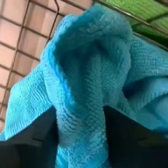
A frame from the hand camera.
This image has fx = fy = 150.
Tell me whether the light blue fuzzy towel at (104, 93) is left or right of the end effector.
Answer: Right.
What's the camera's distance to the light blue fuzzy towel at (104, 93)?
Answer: Around 9.0 cm.
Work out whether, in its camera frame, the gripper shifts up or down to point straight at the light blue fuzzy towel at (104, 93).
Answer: Up.
